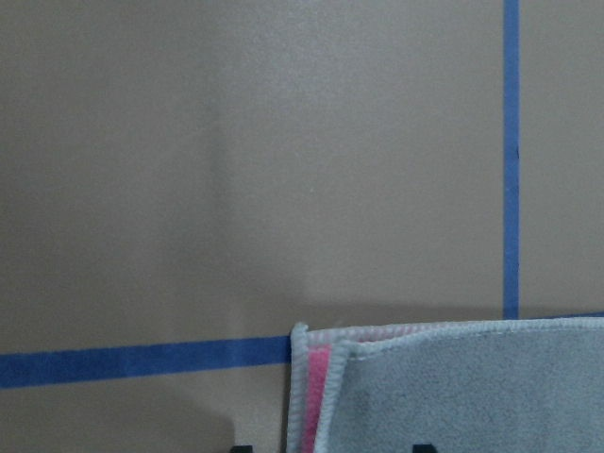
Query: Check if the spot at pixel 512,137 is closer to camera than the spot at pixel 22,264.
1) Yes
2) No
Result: 2
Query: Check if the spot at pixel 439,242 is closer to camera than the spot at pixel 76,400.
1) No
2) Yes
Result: 1
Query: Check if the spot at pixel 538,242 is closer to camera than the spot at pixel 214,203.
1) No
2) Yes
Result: 1
